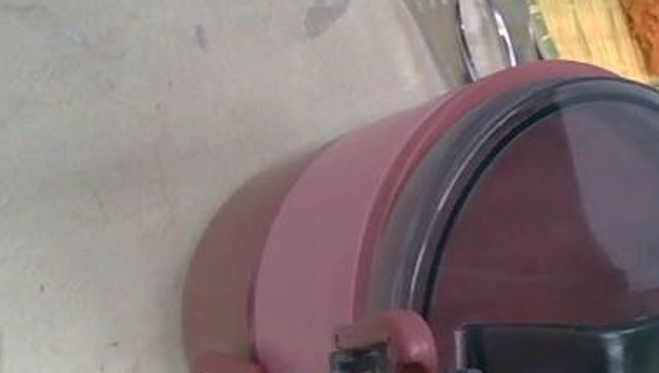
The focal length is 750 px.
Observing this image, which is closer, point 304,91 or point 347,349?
point 347,349

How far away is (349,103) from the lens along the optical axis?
37.8 cm

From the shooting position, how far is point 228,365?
0.23 meters

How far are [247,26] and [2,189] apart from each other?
0.13 m

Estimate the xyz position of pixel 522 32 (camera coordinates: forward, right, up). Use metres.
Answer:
(0.428, 0.112, 0.088)

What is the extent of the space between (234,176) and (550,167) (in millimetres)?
189

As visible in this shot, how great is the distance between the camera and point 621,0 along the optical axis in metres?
0.48

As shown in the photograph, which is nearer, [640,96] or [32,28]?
[640,96]

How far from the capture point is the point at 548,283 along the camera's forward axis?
7.05 inches

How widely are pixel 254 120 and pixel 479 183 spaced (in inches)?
7.76

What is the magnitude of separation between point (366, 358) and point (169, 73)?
8.95 inches

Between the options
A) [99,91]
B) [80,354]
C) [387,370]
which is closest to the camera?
[387,370]

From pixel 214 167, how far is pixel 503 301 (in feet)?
0.64

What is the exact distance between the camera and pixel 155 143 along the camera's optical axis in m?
0.33

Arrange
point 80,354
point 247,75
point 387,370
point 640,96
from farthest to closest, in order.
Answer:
point 247,75, point 80,354, point 640,96, point 387,370

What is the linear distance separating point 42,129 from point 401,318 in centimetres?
21.9

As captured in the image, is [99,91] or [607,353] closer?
[607,353]

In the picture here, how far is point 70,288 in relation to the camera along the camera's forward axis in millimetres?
304

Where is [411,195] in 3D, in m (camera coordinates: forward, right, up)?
(0.170, 0.019, -0.002)

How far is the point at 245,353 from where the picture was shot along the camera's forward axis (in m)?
0.24

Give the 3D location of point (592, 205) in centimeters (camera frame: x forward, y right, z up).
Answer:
(18.8, 6.9, -0.5)

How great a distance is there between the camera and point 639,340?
0.478ft

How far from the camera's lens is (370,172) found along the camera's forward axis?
0.639 ft
